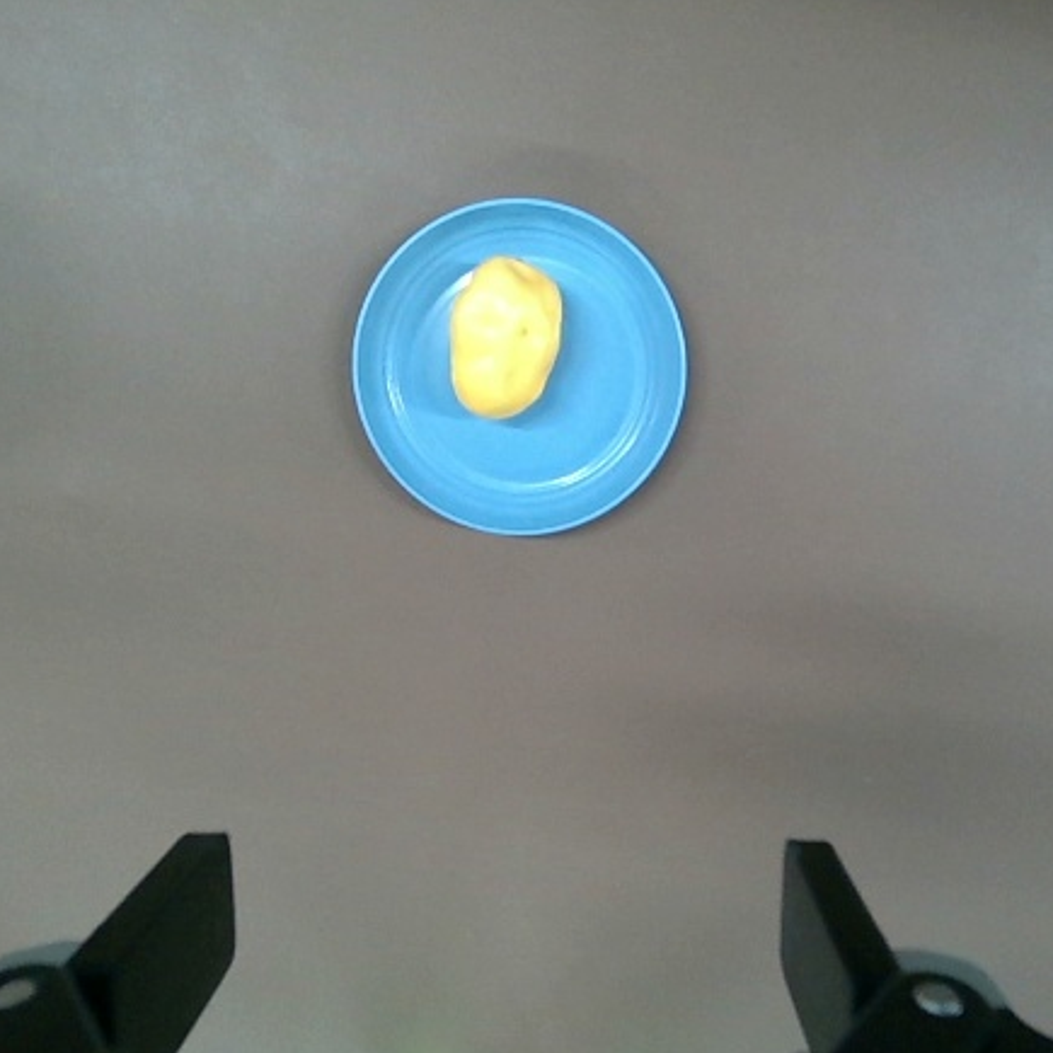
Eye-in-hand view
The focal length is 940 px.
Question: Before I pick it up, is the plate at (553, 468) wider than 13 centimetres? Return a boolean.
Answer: true

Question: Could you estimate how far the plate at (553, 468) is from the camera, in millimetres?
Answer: 592 millimetres

